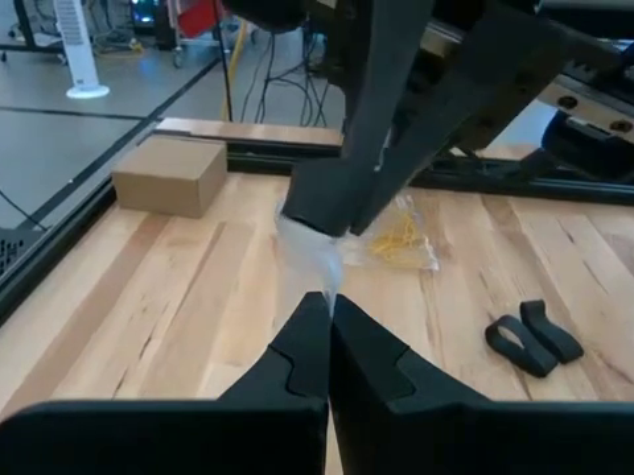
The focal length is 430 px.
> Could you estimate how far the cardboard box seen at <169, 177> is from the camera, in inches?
19 in.
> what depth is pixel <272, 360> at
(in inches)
3 in.
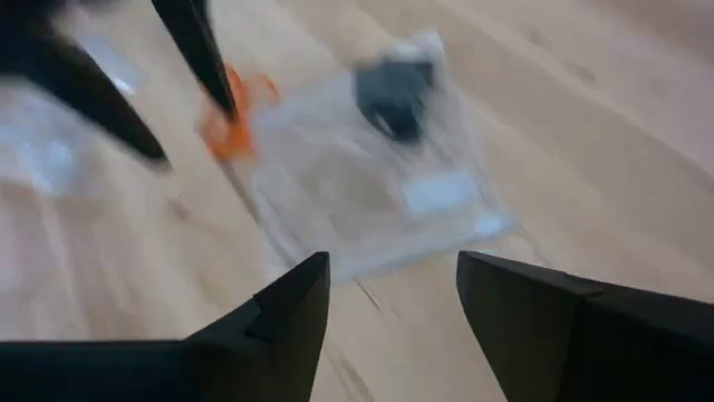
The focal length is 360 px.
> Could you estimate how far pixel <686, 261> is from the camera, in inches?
7 in.
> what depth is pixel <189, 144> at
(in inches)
13 in.
